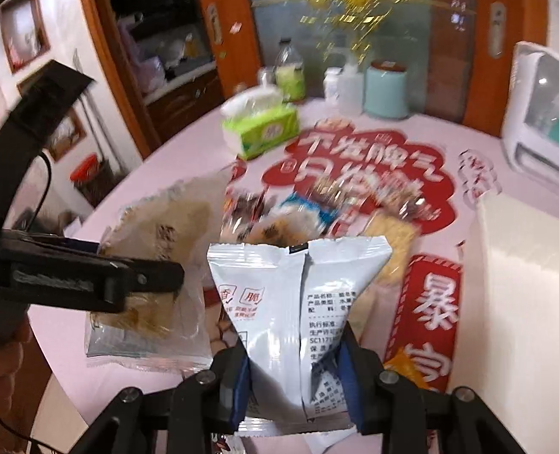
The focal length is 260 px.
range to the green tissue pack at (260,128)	46.8 cm
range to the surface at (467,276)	23.1 cm
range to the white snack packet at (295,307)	9.4 cm
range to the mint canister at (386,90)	49.9 cm
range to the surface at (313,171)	43.5 cm
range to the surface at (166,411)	5.9 cm
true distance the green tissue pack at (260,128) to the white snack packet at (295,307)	43.4 cm
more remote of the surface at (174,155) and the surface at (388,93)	The surface at (174,155)
